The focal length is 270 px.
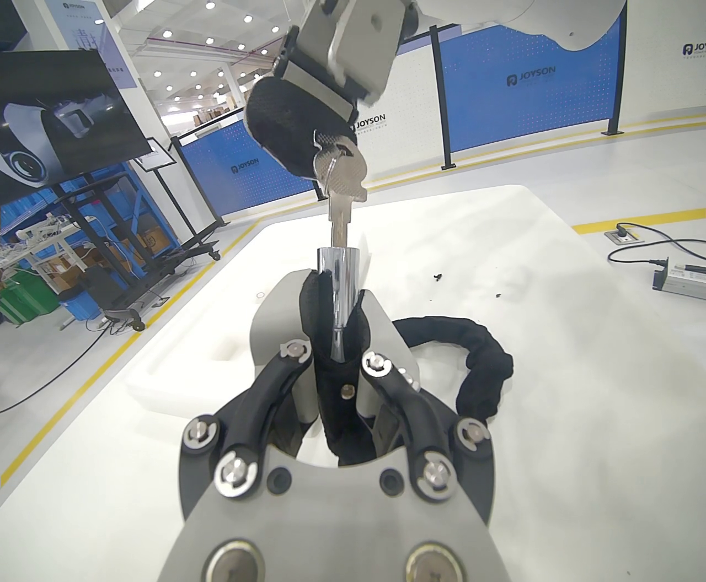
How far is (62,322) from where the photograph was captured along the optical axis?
2.545 meters

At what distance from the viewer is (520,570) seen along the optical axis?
118 millimetres

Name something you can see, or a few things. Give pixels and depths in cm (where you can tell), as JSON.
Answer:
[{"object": "black fabric-sleeved cable", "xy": [486, 369]}, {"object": "silver metal key", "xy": [341, 177], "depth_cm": 11.9}, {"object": "upright chrome lock cylinder", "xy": [337, 286], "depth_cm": 10.7}]

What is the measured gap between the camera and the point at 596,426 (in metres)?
0.160

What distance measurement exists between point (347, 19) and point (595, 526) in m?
0.265

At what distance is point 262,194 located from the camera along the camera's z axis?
3.332 meters

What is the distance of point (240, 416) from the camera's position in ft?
0.230

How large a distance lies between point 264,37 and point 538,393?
6288 millimetres

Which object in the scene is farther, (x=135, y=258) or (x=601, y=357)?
(x=135, y=258)

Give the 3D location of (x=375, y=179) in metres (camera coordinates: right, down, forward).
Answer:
(0.432, -1.323, 2.976)

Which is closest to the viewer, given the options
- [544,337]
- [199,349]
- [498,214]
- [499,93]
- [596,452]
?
[596,452]

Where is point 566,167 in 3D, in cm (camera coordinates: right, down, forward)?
(173.8, -97.6, 188.7)

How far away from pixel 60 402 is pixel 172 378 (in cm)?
190.4

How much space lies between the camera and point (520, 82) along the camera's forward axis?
2158mm

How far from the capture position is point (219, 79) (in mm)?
4432

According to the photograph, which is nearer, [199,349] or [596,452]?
[596,452]

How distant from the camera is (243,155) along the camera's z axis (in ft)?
9.995

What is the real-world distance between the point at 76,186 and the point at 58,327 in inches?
60.89
